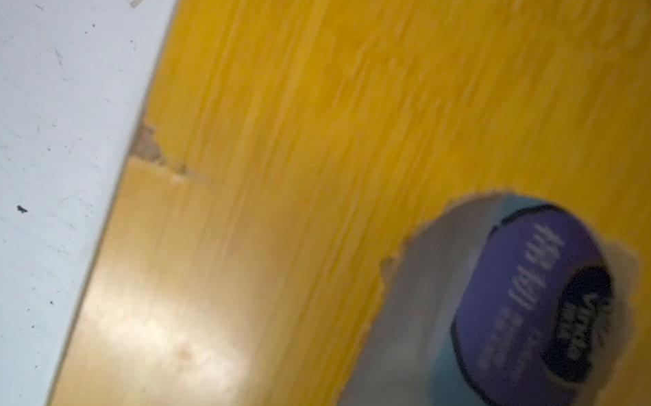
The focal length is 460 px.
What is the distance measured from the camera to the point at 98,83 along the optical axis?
6.64 inches

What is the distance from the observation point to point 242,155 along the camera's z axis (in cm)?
11.1

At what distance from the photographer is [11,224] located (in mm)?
181

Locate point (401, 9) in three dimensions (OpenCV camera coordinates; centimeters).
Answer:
(1.7, -3.9, 9.9)

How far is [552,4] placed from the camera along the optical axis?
9.3cm

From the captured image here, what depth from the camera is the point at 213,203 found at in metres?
0.115

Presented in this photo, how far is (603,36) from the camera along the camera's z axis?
94mm

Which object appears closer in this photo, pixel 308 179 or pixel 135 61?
pixel 308 179

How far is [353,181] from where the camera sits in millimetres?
105

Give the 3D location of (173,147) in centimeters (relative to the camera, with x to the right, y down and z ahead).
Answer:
(-3.7, -1.3, 11.8)

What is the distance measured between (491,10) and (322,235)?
59 mm

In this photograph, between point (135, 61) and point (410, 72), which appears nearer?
point (410, 72)

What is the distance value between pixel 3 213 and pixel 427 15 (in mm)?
167

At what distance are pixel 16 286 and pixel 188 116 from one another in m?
0.118

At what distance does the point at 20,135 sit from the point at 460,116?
0.515 feet

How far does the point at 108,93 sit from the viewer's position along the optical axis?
16.8 cm

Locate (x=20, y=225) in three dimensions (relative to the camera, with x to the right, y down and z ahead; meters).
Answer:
(-0.110, 0.008, 0.180)

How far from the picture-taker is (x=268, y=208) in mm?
111

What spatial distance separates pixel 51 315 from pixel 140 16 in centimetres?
10.8

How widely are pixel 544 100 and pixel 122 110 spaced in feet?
0.452
